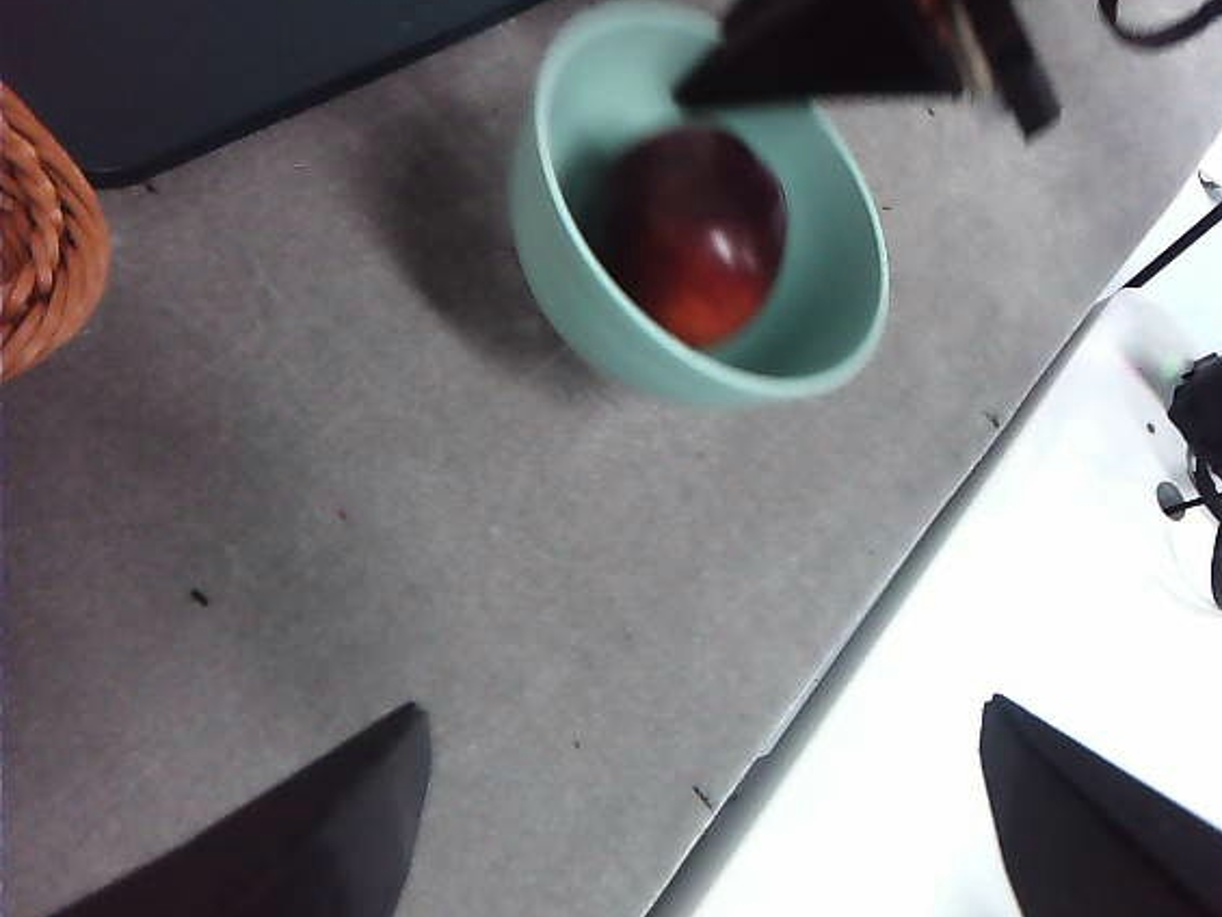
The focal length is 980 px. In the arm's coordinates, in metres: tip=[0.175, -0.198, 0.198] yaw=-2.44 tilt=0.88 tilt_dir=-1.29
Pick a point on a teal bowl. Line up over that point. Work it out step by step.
Teal bowl: pixel (617, 61)
Where the gripper would land: (429, 842)
Offset right in the picture ~ 0.014 m
Offset up in the picture ~ 0.212 m
Picture right, in the arm's axes = (cos(yaw), sin(yaw)) = (cos(-2.44), sin(-2.44)) = (-0.764, -0.645)
Picture up, in the arm's axes = (-sin(yaw), cos(yaw)) = (0.645, -0.764)
Move = offset right * picture right + offset up * picture up = 0.014 * (-0.764, -0.645) + 0.212 * (0.645, -0.764) = (0.126, -0.171) m
Goal = tip + move = (0.175, -0.198) + (0.126, -0.171) = (0.301, -0.369) m
Length of the move = sqrt(0.126**2 + (-0.171)**2) = 0.212 m
Already lined up (within 0.02 m)? 0.212 >= 0.02, so no
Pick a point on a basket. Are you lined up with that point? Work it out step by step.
Basket: pixel (55, 238)
Where the gripper would land: (429, 842)
Offset right in the picture ~ -0.107 m
Offset up in the picture ~ 0.115 m
Picture right, in the arm's axes = (cos(yaw), sin(yaw)) = (cos(-2.44), sin(-2.44)) = (-0.764, -0.645)
Picture up, in the arm's axes = (-sin(yaw), cos(yaw)) = (0.645, -0.764)
Move = offset right * picture right + offset up * picture up = -0.107 * (-0.764, -0.645) + 0.115 * (0.645, -0.764) = (0.156, -0.019) m
Goal = tip + move = (0.175, -0.198) + (0.156, -0.019) = (0.331, -0.217) m
Length of the move = sqrt(0.156**2 + (-0.019)**2) = 0.157 m
Lined up (within 0.02 m)? 0.157 >= 0.02, so no
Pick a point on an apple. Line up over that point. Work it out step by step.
Apple: pixel (695, 223)
Where the gripper would land: (429, 842)
Offset right in the picture ~ 0.041 m
Offset up in the picture ~ 0.163 m
Picture right, in the arm's axes = (cos(yaw), sin(yaw)) = (cos(-2.44), sin(-2.44)) = (-0.764, -0.645)
Picture up, in the arm's axes = (-sin(yaw), cos(yaw)) = (0.645, -0.764)
Move = offset right * picture right + offset up * picture up = 0.041 * (-0.764, -0.645) + 0.163 * (0.645, -0.764) = (0.074, -0.151) m
Goal = tip + move = (0.175, -0.198) + (0.074, -0.151) = (0.249, -0.349) m
Length of the move = sqrt(0.074**2 + (-0.151)**2) = 0.168 m
Already lined up (within 0.02 m)? 0.168 >= 0.02, so no
